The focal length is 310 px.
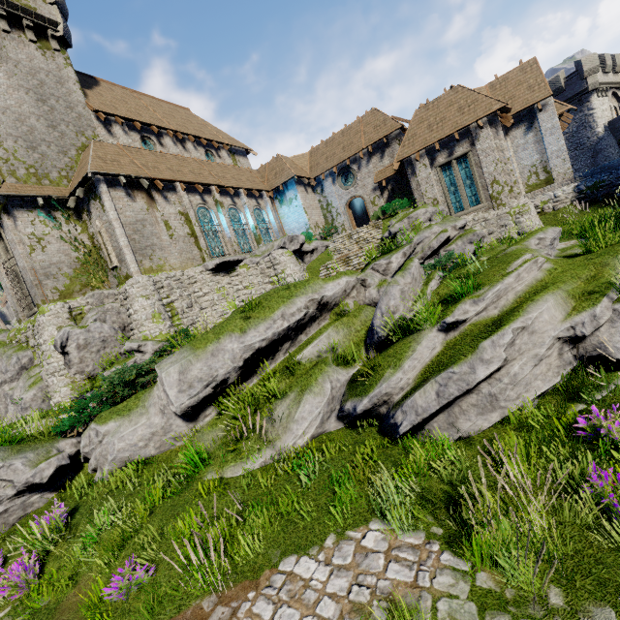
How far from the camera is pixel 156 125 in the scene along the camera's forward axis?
23.5 meters

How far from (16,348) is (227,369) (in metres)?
17.4

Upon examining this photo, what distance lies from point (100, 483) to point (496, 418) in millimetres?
9552

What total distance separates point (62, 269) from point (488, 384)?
20.6 metres

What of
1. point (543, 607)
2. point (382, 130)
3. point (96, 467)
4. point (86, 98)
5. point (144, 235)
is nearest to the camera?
point (543, 607)

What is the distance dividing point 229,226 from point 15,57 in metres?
14.4

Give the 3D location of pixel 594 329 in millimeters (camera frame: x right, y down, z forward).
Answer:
(5034, 352, 5488)

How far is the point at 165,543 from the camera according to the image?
5504 millimetres

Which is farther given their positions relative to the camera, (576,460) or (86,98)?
(86,98)

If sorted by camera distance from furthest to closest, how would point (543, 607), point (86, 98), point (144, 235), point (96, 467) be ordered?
point (86, 98) → point (144, 235) → point (96, 467) → point (543, 607)

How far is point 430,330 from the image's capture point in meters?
6.87

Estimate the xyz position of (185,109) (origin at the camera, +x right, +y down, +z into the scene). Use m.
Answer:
(-12.39, -19.90, 30.84)

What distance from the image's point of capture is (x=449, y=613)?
330 cm

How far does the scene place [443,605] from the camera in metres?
3.39

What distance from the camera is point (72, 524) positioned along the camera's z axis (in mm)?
6930

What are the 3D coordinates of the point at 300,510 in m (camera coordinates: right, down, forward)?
(-0.16, 3.43, 5.31)

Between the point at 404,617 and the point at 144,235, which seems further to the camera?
the point at 144,235

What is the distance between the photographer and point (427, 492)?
502 cm

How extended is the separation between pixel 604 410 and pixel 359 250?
59.5 feet

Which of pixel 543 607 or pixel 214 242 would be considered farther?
pixel 214 242

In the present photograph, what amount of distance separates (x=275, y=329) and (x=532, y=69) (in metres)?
25.8

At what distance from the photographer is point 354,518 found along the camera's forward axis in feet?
16.4

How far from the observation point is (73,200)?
17.7 meters
